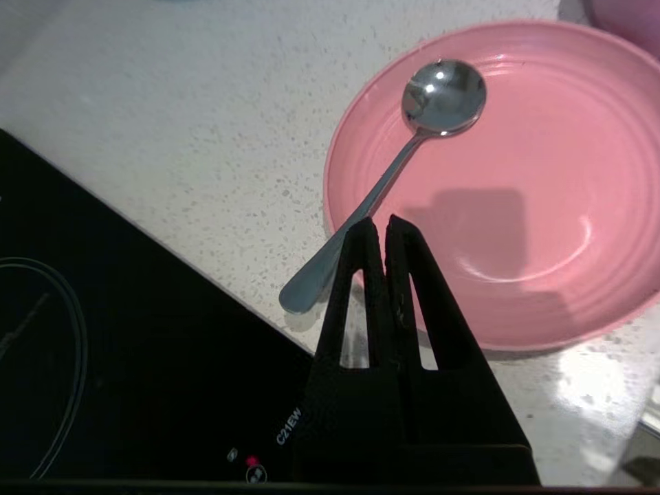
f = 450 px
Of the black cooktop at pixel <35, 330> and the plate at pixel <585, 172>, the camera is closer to the plate.
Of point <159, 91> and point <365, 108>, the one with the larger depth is point <159, 91>.
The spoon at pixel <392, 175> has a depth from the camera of 271 millimetres.
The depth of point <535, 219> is 245 millimetres.
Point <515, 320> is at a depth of 219 millimetres.
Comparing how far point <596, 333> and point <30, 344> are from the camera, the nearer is point <596, 333>.
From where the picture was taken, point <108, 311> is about 291 millimetres away.
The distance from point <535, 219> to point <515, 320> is 61 millimetres.
